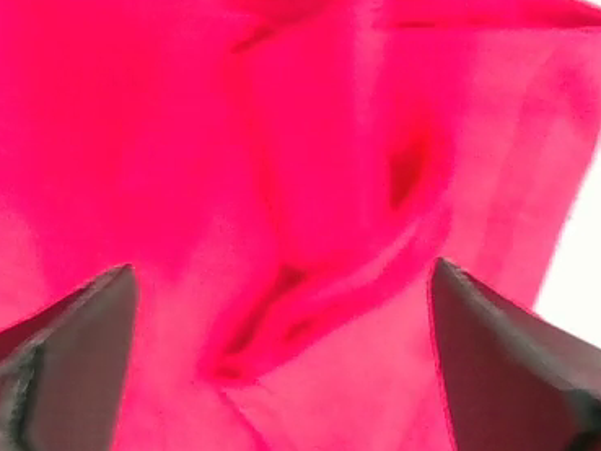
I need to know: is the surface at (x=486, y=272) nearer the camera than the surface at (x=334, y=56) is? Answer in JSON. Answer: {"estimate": false}
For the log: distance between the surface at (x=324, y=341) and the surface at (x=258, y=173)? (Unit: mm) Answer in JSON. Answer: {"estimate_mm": 67}
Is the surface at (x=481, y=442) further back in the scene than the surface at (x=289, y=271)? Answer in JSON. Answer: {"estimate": false}
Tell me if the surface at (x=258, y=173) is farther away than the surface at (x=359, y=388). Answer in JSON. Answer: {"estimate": false}
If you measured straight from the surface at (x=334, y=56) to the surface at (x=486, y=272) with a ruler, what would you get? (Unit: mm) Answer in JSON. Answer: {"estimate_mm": 111}
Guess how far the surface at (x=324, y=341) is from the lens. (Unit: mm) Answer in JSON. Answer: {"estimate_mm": 227}
